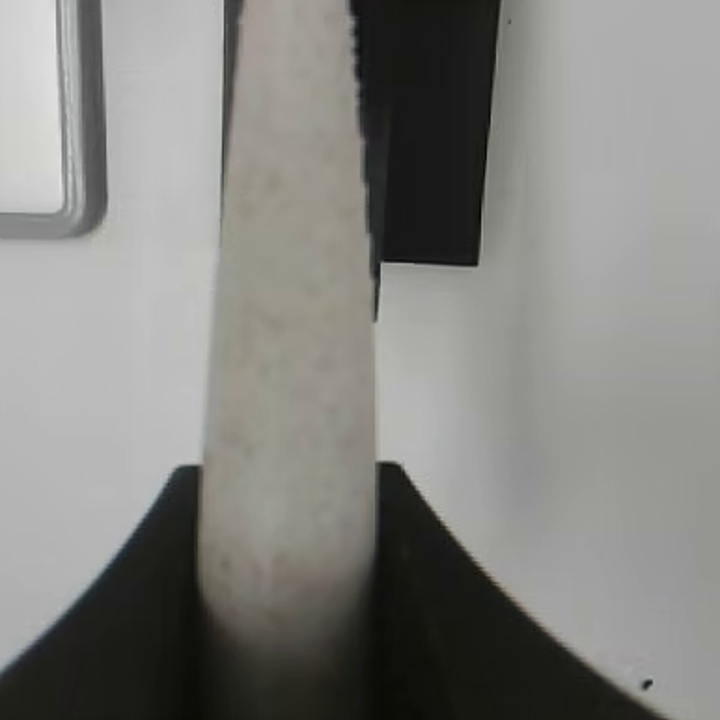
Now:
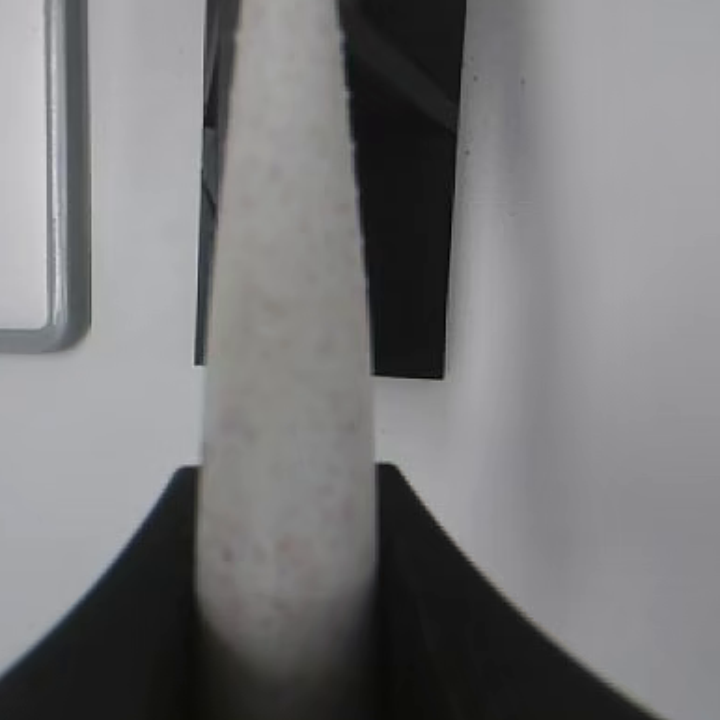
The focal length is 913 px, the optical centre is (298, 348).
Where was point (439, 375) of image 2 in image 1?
[473, 262]
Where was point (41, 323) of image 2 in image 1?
[56, 207]
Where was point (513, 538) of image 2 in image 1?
[543, 427]
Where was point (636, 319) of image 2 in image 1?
[680, 203]
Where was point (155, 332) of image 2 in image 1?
[175, 216]
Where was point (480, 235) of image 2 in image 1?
[520, 113]
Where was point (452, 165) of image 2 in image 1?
[494, 35]
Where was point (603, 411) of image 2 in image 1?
[640, 298]
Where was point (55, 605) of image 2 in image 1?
[75, 495]
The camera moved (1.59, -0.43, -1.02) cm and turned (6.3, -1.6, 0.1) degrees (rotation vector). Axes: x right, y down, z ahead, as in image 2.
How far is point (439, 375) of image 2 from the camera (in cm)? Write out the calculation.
Same point in image 1: (473, 262)
Lens distortion: small
With the camera's turn undone = (473, 262) rotated by (-6.3, 1.6, -0.1) degrees = (499, 362)
Disparity in x = 499 - 439 = 60 px
Pixels from centre = 499 - 298 = 201 px
Depth = (focal length * move right - pixels from centre * move ahead) / disparity = (913 * 1.59 - 201 * (-1.02)) / 60 = (1451.67 - (-205.02)) / 60 = 1656.69 / 60 = 27.6 cm
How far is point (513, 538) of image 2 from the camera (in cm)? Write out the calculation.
Same point in image 1: (543, 427)
Lens distortion: small
With the camera's turn undone = (543, 427) rotated by (-6.3, 1.6, -0.1) degrees = (575, 530)
Disparity in x = 575 - 513 = 62 px
Pixels from centre = 575 - 298 = 277 px
Depth = (focal length * move right - pixels from centre * move ahead) / disparity = (913 * 1.59 - 277 * (-1.02)) / 62 = (1451.67 - (-282.54)) / 62 = 1734.21 / 62 = 28.0 cm
